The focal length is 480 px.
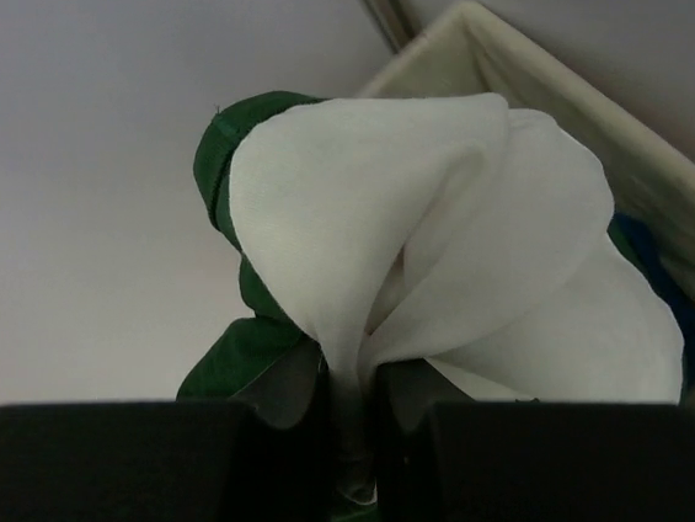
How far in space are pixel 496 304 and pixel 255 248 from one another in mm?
55

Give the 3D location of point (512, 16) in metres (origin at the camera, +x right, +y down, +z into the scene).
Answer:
(0.107, -0.159, 0.308)

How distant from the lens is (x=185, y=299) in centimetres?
48.3

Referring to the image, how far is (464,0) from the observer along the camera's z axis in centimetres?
33.0

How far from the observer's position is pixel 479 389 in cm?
11.4

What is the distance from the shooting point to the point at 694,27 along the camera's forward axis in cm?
21.5

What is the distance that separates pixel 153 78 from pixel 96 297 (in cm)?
19.0

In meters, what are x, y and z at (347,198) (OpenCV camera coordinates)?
(0.000, -0.013, 0.101)

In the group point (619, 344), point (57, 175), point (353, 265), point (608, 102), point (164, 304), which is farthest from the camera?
point (164, 304)

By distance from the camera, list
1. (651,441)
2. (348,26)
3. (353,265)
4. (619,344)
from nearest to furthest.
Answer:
(651,441), (353,265), (619,344), (348,26)

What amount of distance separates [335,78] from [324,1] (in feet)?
0.234

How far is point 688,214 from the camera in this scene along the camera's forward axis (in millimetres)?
260

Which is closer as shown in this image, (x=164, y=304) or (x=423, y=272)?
(x=423, y=272)

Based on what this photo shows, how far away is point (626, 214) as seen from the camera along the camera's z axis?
0.328 meters

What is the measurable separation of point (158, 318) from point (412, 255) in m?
0.422

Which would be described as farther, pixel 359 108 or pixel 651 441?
pixel 359 108

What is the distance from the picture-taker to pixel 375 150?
0.105 meters

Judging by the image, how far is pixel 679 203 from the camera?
0.260 meters

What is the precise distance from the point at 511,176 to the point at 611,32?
204 mm

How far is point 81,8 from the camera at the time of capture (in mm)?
279

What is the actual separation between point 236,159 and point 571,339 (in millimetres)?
100

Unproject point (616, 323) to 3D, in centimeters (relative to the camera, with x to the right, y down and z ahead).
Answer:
(7.8, 1.8, 13.8)

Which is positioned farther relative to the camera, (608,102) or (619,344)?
(608,102)
